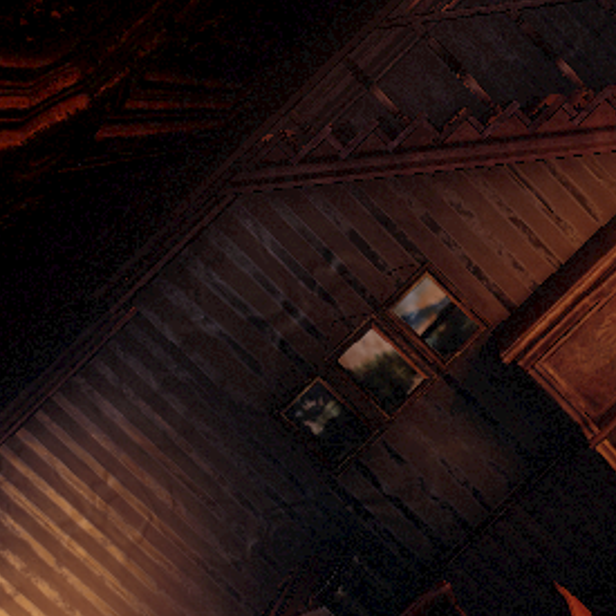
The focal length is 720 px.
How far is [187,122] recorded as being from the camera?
3.14 metres

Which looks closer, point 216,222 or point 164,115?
point 164,115

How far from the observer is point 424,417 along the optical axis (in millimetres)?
5320

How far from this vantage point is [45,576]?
764 cm

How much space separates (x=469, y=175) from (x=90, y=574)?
511 cm

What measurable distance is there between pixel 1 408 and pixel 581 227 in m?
5.02

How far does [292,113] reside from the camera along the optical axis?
4.82 meters

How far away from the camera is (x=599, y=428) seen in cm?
442

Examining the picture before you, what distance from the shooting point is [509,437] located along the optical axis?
526 centimetres

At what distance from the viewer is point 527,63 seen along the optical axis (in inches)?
224

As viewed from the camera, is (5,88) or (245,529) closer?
(5,88)

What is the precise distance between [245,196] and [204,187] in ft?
1.16

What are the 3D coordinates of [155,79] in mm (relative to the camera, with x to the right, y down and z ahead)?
(-480, -742, 2360)

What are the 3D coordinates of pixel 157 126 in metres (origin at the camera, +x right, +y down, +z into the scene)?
(-0.56, -0.71, 2.87)

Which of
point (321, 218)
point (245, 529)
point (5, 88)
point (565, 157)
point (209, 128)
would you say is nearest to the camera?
point (5, 88)

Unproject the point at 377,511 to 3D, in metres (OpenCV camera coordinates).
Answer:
(0.55, 1.41, 5.57)

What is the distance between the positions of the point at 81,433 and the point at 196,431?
983 millimetres

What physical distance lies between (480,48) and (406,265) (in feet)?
7.07

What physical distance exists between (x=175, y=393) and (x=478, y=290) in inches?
123

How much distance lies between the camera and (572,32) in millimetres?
5536

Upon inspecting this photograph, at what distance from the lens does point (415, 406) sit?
209 inches

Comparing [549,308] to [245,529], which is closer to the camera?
[549,308]

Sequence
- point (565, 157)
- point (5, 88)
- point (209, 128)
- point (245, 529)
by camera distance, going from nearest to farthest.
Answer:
point (5, 88)
point (209, 128)
point (565, 157)
point (245, 529)
